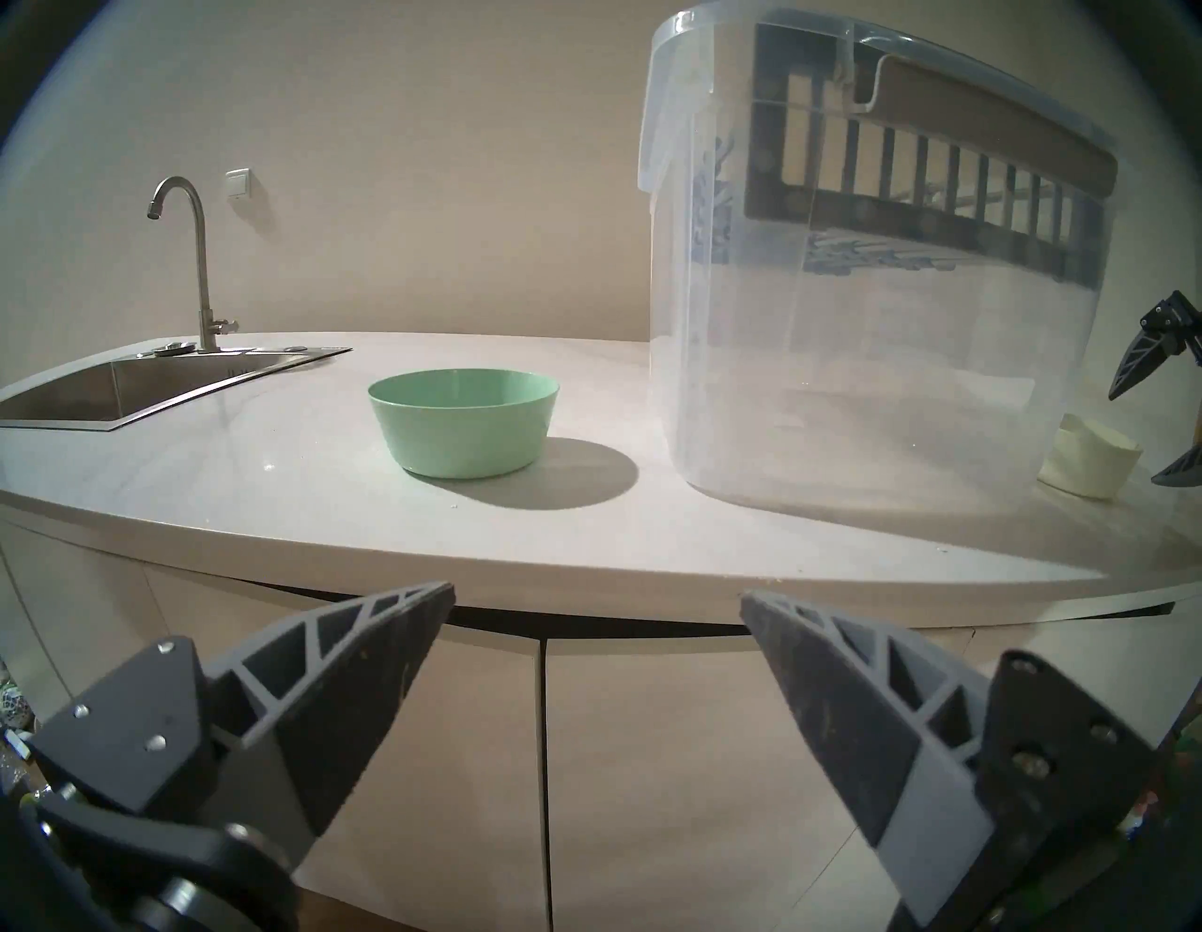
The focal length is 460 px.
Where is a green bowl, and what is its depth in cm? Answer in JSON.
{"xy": [448, 422], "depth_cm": 23.7}
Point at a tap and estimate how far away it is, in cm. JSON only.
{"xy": [210, 328], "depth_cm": 68.8}
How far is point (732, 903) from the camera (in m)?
0.26
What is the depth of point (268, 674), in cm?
6.7
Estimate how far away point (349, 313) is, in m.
1.16
